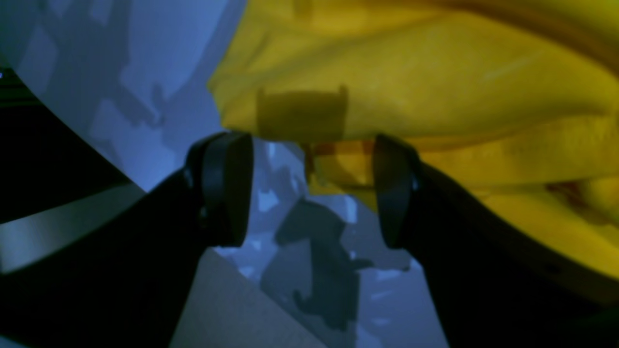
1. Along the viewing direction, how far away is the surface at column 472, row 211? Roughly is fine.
68 millimeters
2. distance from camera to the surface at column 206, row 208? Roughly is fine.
84 millimeters
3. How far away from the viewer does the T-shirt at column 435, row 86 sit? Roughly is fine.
102 millimeters
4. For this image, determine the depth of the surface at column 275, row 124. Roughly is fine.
113 millimeters
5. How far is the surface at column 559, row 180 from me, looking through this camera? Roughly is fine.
112 millimeters
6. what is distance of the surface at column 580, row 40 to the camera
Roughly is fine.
92 millimeters
